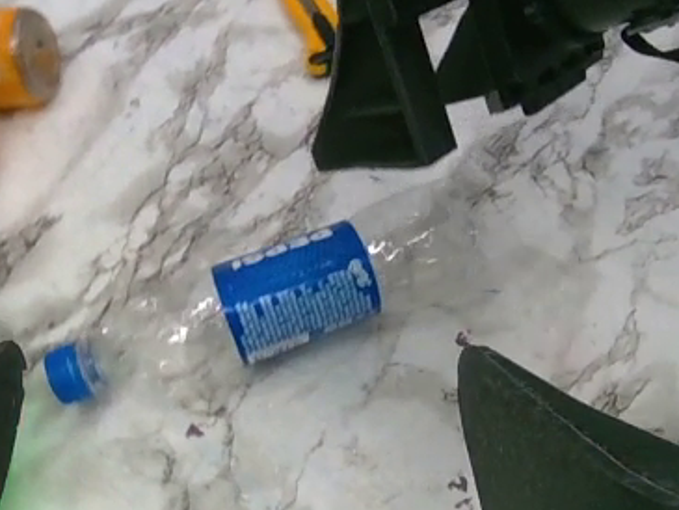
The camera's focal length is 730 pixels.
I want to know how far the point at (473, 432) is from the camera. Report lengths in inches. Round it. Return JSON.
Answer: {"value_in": 6}
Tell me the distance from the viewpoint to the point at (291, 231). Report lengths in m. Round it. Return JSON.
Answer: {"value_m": 0.44}
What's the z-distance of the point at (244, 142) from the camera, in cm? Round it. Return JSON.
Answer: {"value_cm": 48}
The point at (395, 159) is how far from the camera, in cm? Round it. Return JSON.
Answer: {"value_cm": 29}
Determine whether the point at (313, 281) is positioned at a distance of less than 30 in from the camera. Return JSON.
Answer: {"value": true}
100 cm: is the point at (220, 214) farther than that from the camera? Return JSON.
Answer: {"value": false}
